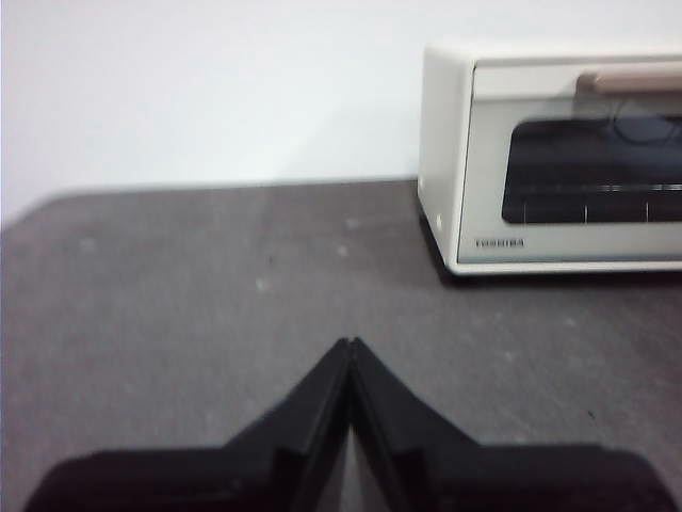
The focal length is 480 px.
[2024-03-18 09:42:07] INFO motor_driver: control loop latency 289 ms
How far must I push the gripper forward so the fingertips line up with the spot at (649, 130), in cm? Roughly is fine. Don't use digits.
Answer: Twenty-seven centimetres.
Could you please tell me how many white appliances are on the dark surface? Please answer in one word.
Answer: One
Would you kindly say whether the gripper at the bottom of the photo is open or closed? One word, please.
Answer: Closed
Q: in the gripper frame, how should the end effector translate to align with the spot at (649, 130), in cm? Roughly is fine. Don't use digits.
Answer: Right by twenty-two centimetres and up by three centimetres.
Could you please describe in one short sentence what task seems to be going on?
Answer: No clear task is under way, as the gripper is just held over a mostly empty surface and isn't touching anything.
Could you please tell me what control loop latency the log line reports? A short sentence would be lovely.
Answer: The log line reports a control loop latency of 289 ms.
